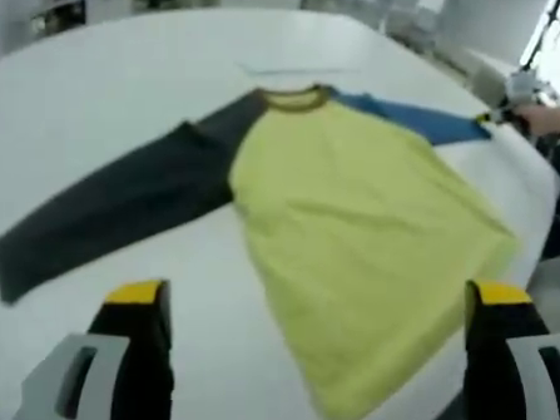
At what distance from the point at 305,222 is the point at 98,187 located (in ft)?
0.781

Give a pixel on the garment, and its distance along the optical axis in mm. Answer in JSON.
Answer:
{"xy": [345, 210], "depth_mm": 288}

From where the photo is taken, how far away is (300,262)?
24.2 centimetres

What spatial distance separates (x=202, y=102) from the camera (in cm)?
37.9

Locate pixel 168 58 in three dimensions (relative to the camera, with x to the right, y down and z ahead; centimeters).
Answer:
(-24.8, -30.5, 46.2)

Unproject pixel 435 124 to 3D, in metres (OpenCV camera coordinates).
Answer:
(0.316, -0.168, 0.457)

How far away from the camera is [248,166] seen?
30.4 cm

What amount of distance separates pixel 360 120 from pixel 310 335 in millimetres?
340

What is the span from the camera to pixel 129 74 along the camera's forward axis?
40.5 cm

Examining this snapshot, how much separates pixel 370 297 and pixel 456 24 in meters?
5.298

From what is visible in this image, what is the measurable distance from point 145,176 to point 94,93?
0.839ft

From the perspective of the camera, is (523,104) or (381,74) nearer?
(523,104)

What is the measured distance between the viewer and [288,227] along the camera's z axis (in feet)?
0.862

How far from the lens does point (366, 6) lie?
6.392 feet

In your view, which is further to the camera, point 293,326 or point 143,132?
point 143,132

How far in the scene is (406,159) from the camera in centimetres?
36.3

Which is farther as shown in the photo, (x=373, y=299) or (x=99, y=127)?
(x=99, y=127)

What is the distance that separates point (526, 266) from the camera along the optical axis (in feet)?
0.876

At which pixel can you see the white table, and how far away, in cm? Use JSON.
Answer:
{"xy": [94, 93], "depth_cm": 35.7}
